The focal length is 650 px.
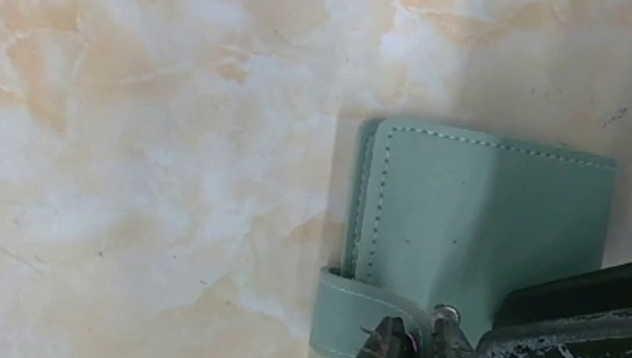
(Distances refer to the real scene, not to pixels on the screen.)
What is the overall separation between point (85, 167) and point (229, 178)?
3.4cm

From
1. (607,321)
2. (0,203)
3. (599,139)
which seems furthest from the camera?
(599,139)

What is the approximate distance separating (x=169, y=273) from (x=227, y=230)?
1.8cm

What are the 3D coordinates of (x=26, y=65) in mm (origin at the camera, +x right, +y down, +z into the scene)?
(-67, -26, 168)

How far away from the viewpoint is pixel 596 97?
19.3 centimetres

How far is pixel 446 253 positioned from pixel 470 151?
0.03m

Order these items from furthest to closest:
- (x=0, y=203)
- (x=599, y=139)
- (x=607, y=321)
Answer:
(x=599, y=139) → (x=0, y=203) → (x=607, y=321)

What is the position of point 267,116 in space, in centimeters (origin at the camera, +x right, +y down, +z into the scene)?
(-1.2, -1.6, 17.7)

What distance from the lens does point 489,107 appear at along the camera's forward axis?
187 millimetres

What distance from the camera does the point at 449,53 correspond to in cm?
18.5

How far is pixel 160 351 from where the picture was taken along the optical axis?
0.17 meters

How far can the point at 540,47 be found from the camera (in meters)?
0.19

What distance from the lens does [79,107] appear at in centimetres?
17.0

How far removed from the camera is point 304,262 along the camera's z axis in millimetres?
180

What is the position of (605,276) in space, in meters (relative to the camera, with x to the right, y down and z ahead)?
(0.073, 0.024, 0.154)

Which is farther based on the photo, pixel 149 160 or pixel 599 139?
pixel 599 139

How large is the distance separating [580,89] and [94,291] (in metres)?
0.15

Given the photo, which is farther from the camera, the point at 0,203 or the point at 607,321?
the point at 0,203

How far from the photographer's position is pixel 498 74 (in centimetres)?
18.8

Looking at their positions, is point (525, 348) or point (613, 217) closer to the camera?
point (525, 348)

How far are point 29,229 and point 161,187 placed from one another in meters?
0.03

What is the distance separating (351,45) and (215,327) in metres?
0.08

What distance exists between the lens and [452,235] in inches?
6.80
